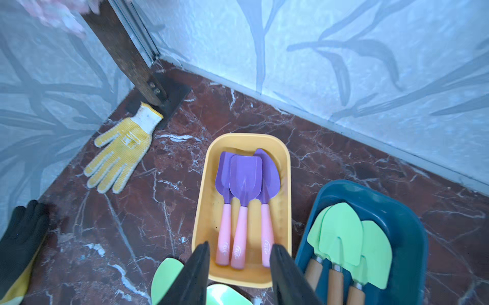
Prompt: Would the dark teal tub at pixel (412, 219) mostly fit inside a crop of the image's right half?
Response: Yes

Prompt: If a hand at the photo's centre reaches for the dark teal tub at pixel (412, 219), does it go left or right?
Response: Right

